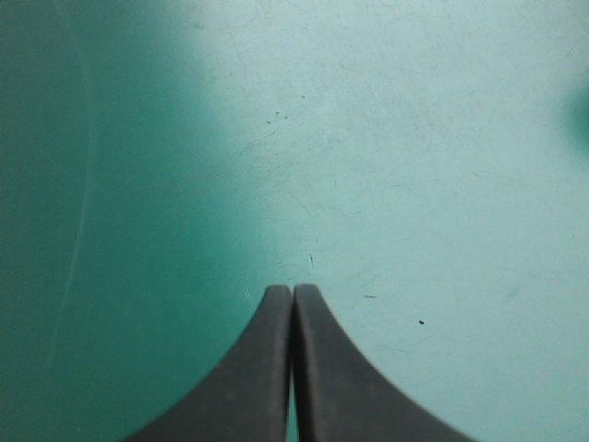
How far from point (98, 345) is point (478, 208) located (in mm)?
288

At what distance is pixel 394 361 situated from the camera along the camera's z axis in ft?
0.968

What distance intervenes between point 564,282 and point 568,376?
0.061m

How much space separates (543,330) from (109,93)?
0.398 meters

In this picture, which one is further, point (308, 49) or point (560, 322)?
point (308, 49)

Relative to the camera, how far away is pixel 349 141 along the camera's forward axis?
0.378 m

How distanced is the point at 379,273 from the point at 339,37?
0.235 meters

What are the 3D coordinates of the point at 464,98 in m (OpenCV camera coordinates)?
(0.147, -0.085, 0.388)

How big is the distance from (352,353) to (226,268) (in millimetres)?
257

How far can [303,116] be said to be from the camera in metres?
0.394

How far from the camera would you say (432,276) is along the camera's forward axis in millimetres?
319

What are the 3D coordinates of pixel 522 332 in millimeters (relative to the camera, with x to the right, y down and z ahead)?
(149, 87, 297)

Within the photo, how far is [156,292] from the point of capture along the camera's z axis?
12.99 inches

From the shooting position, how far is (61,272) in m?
0.344

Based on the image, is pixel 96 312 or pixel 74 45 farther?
pixel 74 45

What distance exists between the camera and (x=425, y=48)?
0.418 metres

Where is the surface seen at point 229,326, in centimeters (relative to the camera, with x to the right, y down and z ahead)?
(-4.2, 8.8, 31.4)

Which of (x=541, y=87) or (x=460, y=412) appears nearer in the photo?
(x=460, y=412)

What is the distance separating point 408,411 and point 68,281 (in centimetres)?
33.0

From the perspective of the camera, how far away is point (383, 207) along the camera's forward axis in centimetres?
34.7

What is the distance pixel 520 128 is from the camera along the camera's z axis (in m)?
0.370
